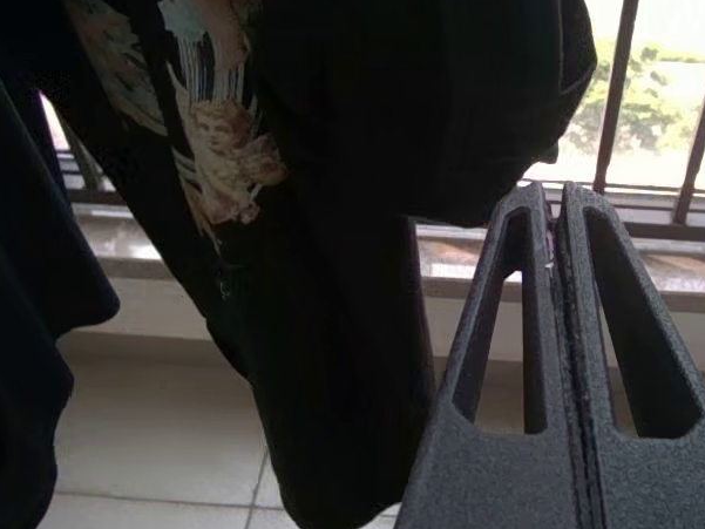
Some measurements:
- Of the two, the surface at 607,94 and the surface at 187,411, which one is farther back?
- The surface at 187,411, I'd say.
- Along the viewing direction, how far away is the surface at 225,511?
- 1.28 metres or so.
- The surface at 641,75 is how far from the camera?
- 1.01 metres.
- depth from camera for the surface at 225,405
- The depth is 1.41 metres.
